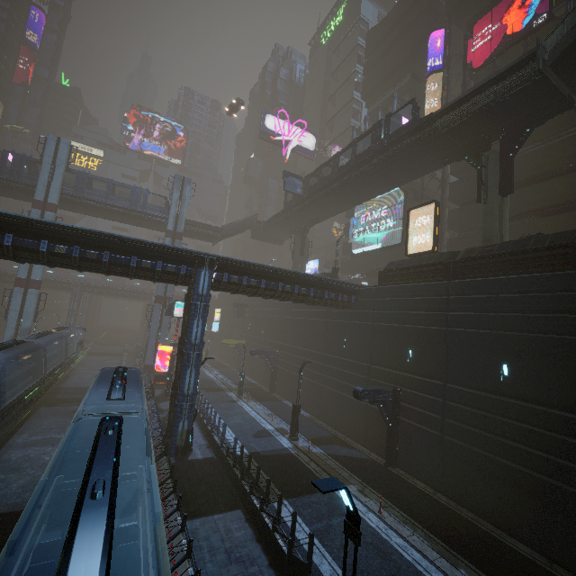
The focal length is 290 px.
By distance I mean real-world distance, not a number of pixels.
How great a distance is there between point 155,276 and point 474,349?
18.5 meters

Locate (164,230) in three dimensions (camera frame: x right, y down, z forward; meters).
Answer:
(-18.72, -8.64, 43.56)

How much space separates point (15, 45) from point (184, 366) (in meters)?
113

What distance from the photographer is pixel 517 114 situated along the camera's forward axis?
18516mm

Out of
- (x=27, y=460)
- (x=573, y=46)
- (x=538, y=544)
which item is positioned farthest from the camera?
(x=27, y=460)

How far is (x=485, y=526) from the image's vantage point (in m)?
13.5

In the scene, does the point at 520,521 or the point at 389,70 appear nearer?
the point at 520,521

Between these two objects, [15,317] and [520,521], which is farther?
[15,317]

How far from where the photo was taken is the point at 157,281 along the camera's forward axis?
59.8ft

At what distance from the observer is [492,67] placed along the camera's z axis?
26359 millimetres

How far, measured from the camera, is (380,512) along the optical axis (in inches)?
535

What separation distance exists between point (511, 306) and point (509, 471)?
7.63m

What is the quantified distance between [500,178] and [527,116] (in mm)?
3867

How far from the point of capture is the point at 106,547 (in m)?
4.04

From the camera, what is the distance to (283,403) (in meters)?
30.2

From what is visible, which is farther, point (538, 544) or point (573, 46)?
point (573, 46)

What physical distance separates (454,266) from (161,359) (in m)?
35.2

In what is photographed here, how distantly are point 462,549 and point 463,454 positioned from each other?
172 inches

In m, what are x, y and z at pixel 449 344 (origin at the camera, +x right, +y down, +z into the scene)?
(9.45, 3.29, 16.84)

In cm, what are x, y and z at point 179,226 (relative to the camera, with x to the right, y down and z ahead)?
(-1500, -853, 3984)

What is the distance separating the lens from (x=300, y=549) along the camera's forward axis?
1090cm

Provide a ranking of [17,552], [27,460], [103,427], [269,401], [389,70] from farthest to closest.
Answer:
1. [389,70]
2. [269,401]
3. [27,460]
4. [17,552]
5. [103,427]

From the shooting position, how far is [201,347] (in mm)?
17672
